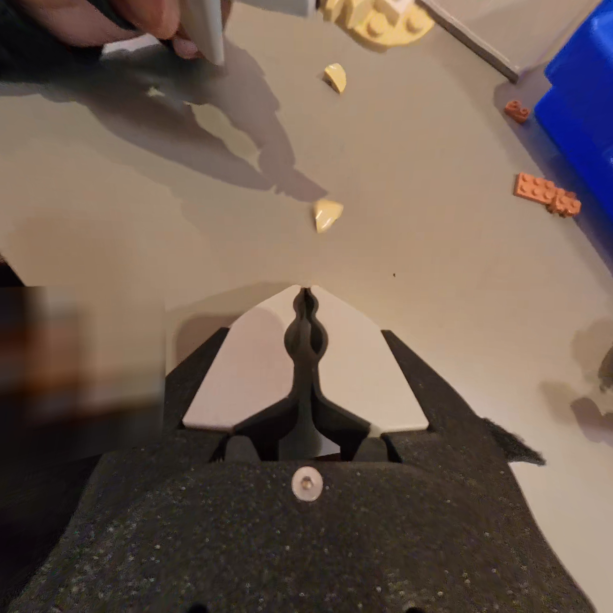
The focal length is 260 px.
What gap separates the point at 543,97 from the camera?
0.174 metres

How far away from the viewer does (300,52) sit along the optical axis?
178mm

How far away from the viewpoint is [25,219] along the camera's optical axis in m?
0.145

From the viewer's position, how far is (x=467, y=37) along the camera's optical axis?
0.187 metres

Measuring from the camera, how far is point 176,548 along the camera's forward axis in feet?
0.136

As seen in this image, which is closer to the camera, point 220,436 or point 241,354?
point 220,436

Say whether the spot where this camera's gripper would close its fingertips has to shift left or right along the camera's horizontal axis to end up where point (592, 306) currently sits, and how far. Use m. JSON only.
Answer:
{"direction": "right", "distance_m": 0.181}

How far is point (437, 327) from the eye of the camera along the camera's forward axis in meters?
0.154

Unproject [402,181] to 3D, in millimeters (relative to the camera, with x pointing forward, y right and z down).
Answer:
(168, 63, -81)

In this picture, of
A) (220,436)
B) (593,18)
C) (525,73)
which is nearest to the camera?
(220,436)

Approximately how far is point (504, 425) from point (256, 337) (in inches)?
6.02

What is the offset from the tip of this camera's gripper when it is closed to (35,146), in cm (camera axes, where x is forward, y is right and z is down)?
(0.8, -16.0, -8.5)

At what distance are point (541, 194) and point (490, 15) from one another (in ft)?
0.482

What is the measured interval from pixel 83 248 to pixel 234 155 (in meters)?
0.103

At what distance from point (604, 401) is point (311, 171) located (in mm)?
225

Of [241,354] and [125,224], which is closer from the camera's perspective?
[241,354]

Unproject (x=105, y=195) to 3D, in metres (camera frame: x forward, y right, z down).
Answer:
(0.151, -0.118, -0.065)

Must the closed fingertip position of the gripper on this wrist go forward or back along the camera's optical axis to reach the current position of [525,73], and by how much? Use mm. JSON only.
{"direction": "forward", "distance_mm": 45}

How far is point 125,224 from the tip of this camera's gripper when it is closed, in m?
0.111

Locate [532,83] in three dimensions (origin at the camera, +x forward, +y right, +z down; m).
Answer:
(0.190, 0.167, -0.165)

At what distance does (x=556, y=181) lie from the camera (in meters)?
0.177

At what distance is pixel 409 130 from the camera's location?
6.88 inches

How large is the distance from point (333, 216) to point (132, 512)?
0.507 feet

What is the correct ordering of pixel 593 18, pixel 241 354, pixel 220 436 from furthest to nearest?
pixel 593 18, pixel 241 354, pixel 220 436

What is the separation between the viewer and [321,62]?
0.178 meters

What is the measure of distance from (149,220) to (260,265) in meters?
0.070

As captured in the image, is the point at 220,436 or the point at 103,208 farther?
the point at 103,208
